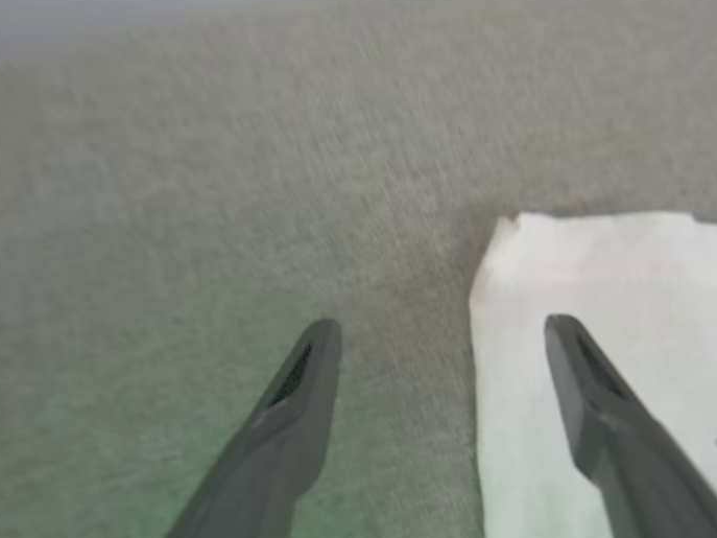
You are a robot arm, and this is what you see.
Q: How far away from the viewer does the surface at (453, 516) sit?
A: 14.8 cm
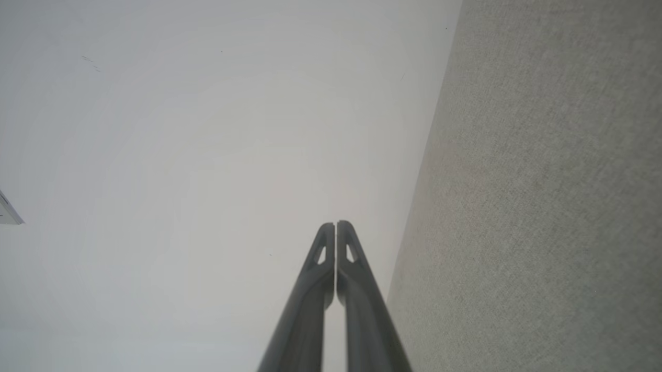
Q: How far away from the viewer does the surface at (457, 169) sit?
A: 29.0 cm
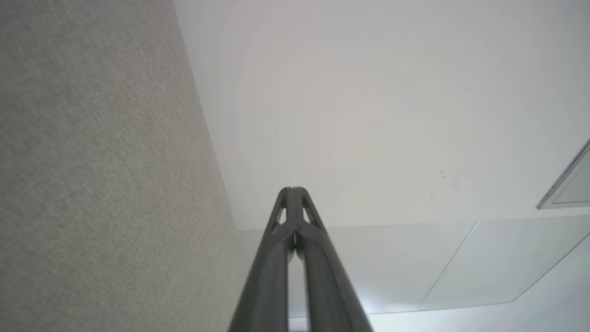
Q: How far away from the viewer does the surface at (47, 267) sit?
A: 13.1 cm
